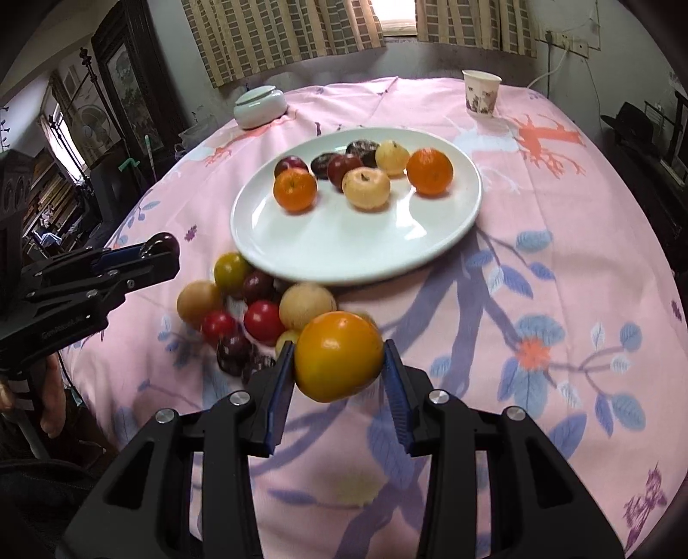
depth from camera for the orange-yellow fruit located at [339, 355]
Answer:
96 millimeters
The spot at [487, 96] vs the spot at [157, 400]: is the first one nearer the camera? (yes/no)
Answer:
no
How far back from the lens is the spot at [199, 182]?
Answer:
415 millimeters
For this image, is the camera closer to the spot at [496, 193] or not, when compared with the spot at [425, 295]? (yes/no)
Answer:
no
